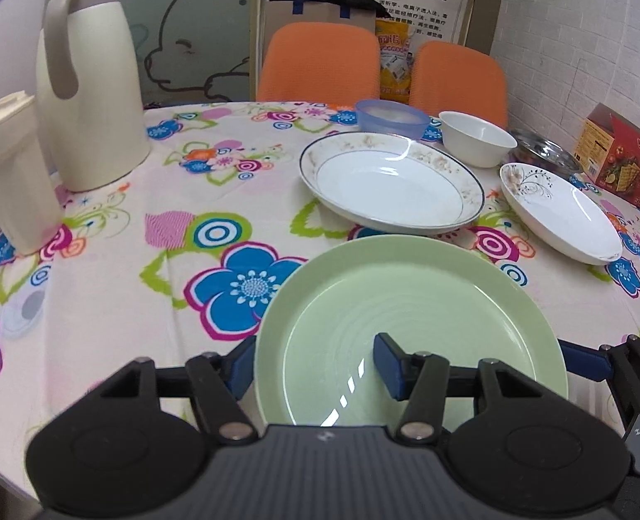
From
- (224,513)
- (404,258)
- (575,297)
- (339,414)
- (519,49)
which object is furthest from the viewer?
(519,49)

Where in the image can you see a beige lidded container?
(16, 168)

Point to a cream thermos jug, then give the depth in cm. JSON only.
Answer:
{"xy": [91, 98], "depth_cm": 21.3}

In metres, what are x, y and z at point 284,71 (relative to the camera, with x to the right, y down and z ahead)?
(-0.108, -0.560, 0.793)

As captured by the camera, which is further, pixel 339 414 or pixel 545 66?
pixel 545 66

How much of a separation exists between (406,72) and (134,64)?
1.168m

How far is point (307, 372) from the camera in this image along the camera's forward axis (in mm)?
144

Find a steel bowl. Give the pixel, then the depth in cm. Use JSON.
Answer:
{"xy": [543, 150], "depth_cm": 39.3}

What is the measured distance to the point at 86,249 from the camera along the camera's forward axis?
0.211 meters

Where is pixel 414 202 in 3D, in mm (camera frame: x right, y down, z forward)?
(88, -54, 275)

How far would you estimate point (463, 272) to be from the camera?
18.0 centimetres

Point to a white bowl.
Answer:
(479, 139)

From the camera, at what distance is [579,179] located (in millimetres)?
413

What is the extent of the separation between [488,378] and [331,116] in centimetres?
44.8

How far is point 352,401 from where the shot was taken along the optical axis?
13.5 cm

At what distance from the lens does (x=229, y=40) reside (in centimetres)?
111.8

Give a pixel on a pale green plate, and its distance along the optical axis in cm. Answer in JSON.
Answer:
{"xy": [410, 305], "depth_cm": 17.0}

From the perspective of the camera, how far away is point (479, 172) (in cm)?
35.2

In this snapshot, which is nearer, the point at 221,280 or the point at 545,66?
the point at 221,280

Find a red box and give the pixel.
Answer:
(618, 156)

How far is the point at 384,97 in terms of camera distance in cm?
112.8

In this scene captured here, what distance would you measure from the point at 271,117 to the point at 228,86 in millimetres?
1138

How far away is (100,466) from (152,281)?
6.91 inches
